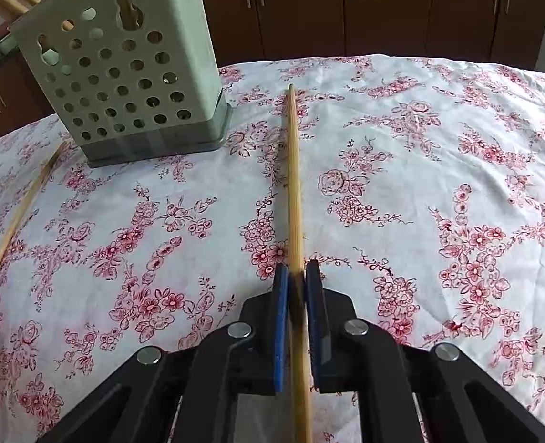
1. 70 millimetres: is the spot at pixel x=259, y=213 farther than that from the camera?
yes
2. the depth at the spot at pixel x=250, y=58 in millimeters? Reply in plain English.
Depth: 1193 millimetres.
3. The spot at pixel x=97, y=374 — depth in millimeters? Reply in plain English.
About 112 millimetres.
